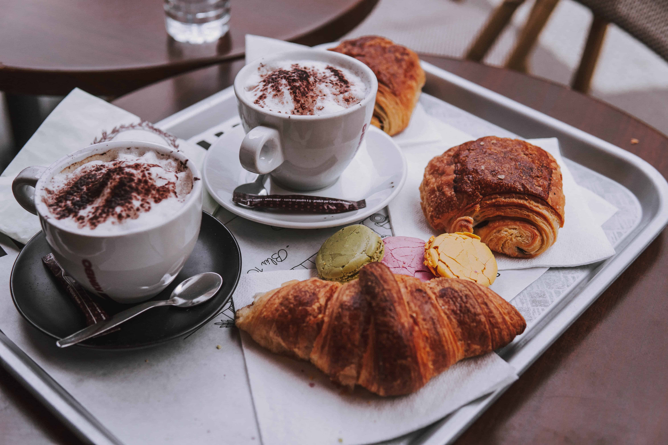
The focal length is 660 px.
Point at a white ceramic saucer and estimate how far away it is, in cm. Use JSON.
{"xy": [352, 183], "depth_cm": 56.6}
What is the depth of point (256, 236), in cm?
53.2
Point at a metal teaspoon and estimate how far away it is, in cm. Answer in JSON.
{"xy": [177, 299], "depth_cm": 43.5}
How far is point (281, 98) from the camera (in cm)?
50.7
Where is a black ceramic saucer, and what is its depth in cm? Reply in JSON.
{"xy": [143, 326], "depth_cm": 42.1}
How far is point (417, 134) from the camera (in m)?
0.659
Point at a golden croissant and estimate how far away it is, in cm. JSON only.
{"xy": [382, 327], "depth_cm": 39.6}
